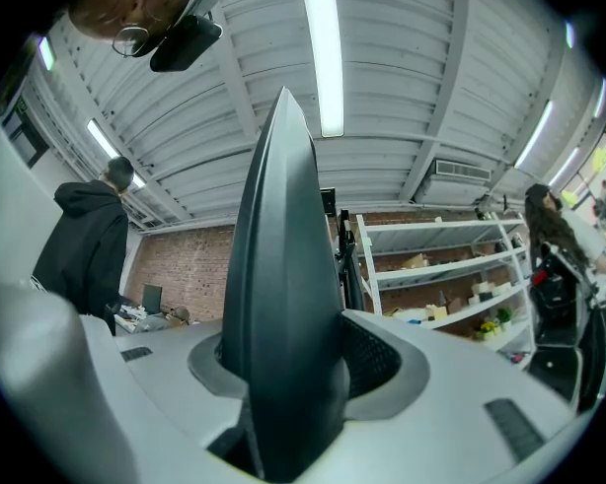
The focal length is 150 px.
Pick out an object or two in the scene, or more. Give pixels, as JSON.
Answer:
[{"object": "screen", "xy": [152, 299]}]

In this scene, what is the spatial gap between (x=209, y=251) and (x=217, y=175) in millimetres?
1164

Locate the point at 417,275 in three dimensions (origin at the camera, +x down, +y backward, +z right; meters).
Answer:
(0.269, -0.986, 0.906)

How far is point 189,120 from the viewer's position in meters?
1.139

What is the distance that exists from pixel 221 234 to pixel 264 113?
183.1 centimetres

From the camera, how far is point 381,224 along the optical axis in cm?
193.7

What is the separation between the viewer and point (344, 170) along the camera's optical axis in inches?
72.10

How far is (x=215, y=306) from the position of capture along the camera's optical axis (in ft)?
5.622

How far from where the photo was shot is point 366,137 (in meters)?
1.409

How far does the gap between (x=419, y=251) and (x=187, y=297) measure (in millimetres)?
3294

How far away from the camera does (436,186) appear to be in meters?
1.530

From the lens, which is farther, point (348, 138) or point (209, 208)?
point (209, 208)

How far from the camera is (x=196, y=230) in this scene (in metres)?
2.409

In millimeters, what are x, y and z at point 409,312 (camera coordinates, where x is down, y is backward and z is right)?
(601, -1021, 886)

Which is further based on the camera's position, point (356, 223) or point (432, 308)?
point (356, 223)

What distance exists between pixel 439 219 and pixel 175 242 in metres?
4.076

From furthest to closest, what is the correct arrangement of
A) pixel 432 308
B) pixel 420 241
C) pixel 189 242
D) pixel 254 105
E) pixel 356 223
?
pixel 189 242 → pixel 356 223 → pixel 420 241 → pixel 254 105 → pixel 432 308

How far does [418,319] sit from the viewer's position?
885 millimetres
